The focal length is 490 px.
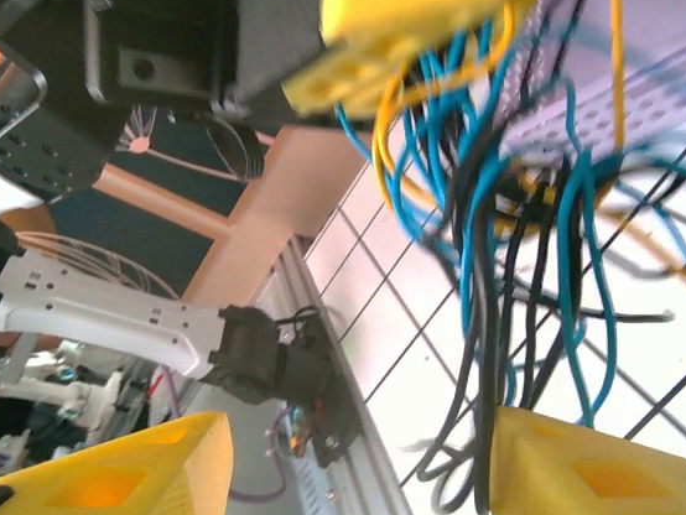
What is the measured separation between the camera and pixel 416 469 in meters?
0.403

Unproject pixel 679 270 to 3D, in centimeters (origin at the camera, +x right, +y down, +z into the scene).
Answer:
(21.0, 0.8, 30.1)

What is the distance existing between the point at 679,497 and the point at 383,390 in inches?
17.36

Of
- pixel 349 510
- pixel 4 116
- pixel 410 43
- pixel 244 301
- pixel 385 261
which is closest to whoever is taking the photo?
pixel 410 43

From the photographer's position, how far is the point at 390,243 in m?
0.579

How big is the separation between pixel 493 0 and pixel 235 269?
0.771 m

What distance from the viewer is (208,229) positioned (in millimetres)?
780

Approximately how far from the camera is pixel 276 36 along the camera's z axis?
10.6 cm

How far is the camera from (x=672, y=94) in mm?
308

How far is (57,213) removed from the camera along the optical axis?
703 millimetres

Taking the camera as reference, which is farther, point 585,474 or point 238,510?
point 238,510

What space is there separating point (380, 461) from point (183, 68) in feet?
1.331

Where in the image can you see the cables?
(484, 206)

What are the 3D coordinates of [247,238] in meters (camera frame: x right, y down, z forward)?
(-0.158, -0.032, 0.806)

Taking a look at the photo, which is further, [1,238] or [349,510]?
[349,510]

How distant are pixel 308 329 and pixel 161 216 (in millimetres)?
302

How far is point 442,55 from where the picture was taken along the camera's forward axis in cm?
10.7

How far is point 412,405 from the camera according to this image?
0.446 m
